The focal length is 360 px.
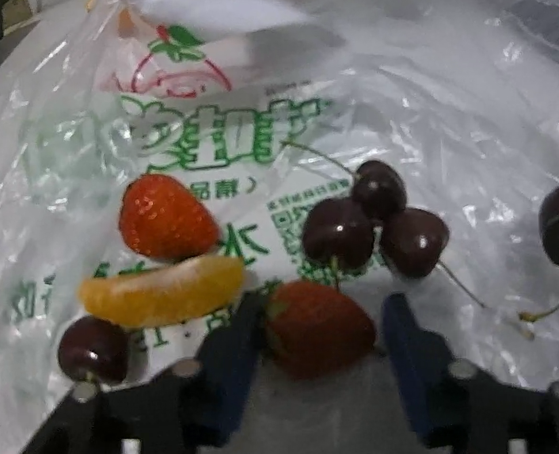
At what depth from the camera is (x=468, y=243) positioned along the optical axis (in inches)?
5.47

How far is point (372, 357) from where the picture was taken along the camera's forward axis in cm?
11.9

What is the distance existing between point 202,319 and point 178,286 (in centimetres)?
2.3

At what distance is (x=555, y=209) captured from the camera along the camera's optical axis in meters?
0.095

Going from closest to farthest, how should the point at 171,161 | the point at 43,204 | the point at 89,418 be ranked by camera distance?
1. the point at 89,418
2. the point at 43,204
3. the point at 171,161

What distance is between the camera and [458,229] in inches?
5.62

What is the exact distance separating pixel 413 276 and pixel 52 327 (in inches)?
5.99

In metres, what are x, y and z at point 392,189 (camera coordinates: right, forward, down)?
(0.046, 0.139, -0.016)

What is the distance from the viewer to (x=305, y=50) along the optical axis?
0.157 m

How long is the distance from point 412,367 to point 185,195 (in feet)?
0.335

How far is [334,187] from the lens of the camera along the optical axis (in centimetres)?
16.4

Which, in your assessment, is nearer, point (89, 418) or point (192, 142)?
point (89, 418)

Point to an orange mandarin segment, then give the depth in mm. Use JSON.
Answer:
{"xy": [163, 290], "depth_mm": 114}

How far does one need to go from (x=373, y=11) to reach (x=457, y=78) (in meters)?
0.053

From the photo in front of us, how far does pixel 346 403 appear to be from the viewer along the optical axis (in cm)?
11.1

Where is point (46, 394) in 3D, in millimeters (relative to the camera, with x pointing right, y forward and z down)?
(-93, 104, 65)

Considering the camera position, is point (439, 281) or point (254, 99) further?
point (254, 99)

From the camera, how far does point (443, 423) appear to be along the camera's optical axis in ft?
0.205

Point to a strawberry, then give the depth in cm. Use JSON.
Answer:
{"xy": [319, 327], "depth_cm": 9.9}

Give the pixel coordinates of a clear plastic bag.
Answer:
(440,86)
